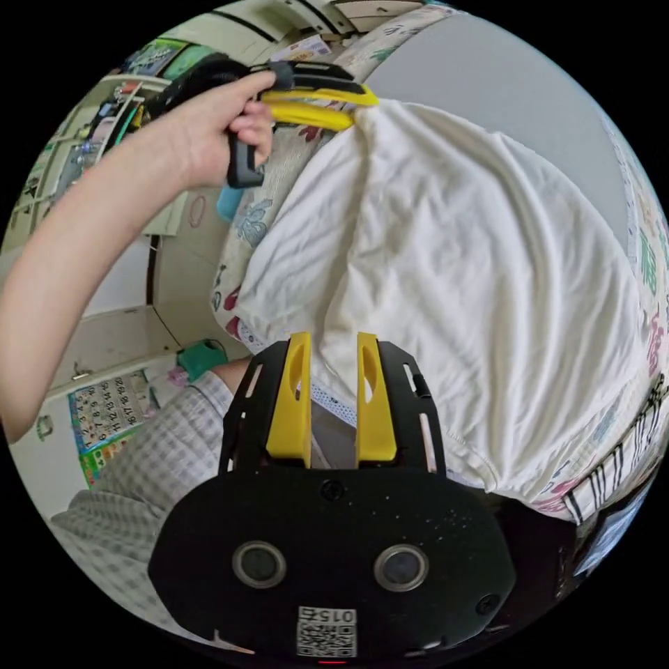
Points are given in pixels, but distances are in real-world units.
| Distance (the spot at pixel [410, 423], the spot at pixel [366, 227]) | 188 mm |
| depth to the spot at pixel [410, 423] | 68 mm |
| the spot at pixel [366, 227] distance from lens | 182 mm |
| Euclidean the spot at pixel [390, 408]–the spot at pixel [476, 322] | 156 mm |
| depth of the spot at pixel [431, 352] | 198 mm |
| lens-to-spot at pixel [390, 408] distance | 74 mm |
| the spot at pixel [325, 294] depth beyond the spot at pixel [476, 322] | 68 mm |
